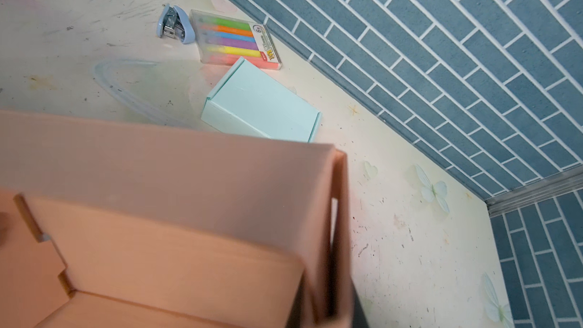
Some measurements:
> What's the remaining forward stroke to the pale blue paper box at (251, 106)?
26.1 centimetres
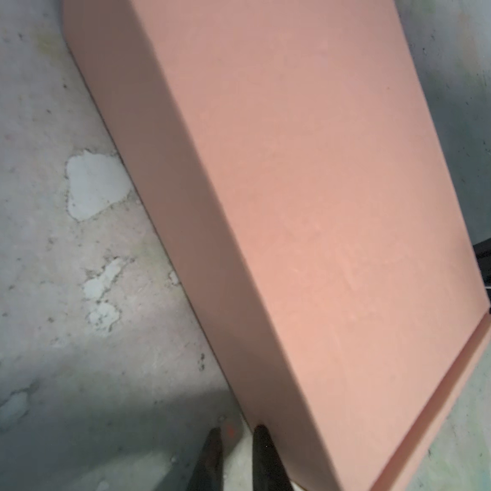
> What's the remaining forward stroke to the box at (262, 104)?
2.2 centimetres
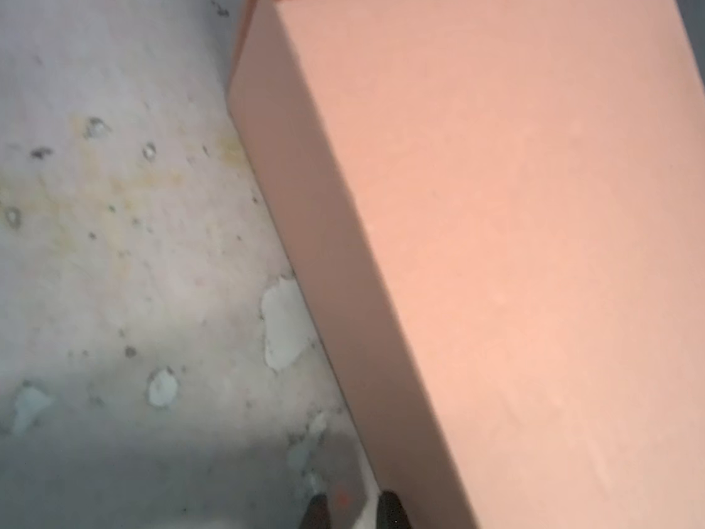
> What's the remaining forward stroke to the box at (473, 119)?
2.5 centimetres
